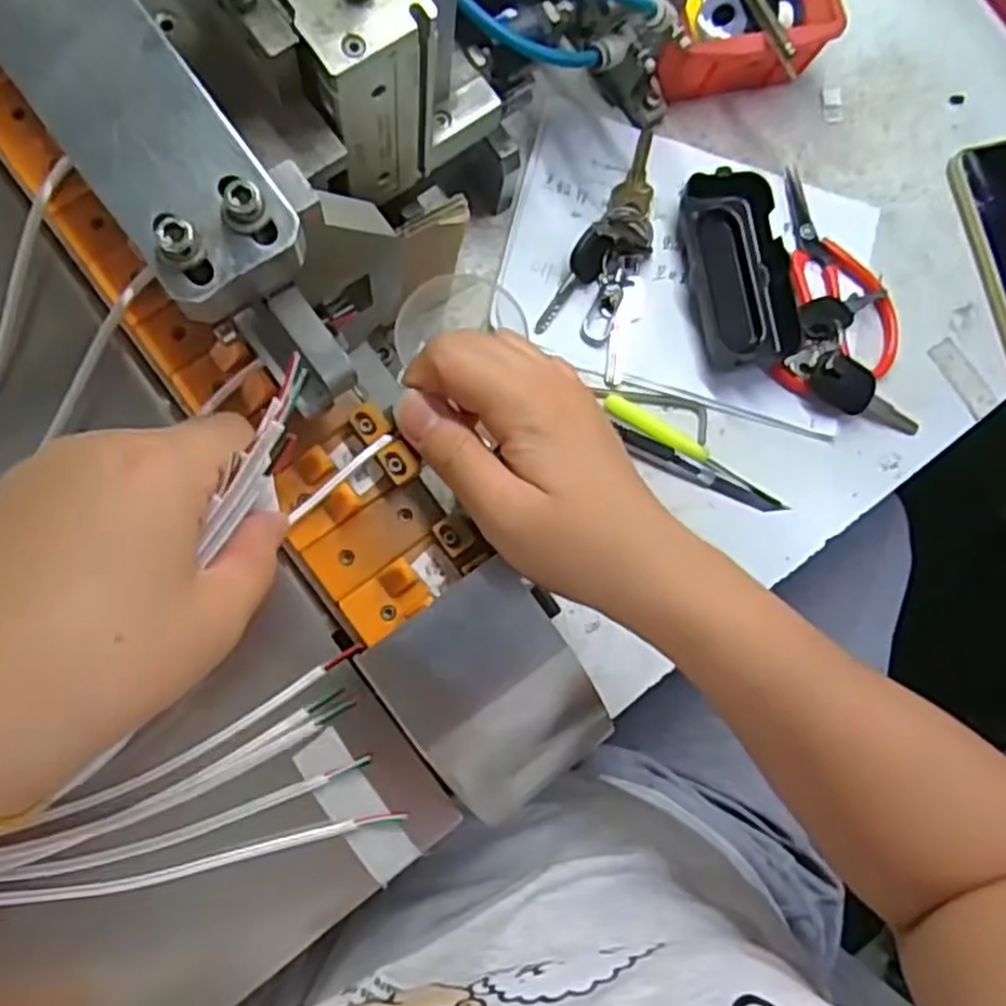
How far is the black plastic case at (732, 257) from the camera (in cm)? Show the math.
Edge pixels: (722, 167), (755, 365)
Physical size ≈ 11.5 cm
Size in the image = √((755 - 722)² + (365 - 167)²) = 201 px
Focal length ≈ 760 px
Depth = focal length · physical size / size in the image = 760 · 11.5 / 201 = 43.5 cm
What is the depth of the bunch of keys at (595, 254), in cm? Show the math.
Edge pixels: (648, 123), (585, 342)
Physical size ≈ 12.8 cm
Size in the image = √((648 - 585)² + (342 - 123)²) = 228 px
Depth = focal length · physical size / size in the image = 760 · 12.8 / 228 = 42.7 cm
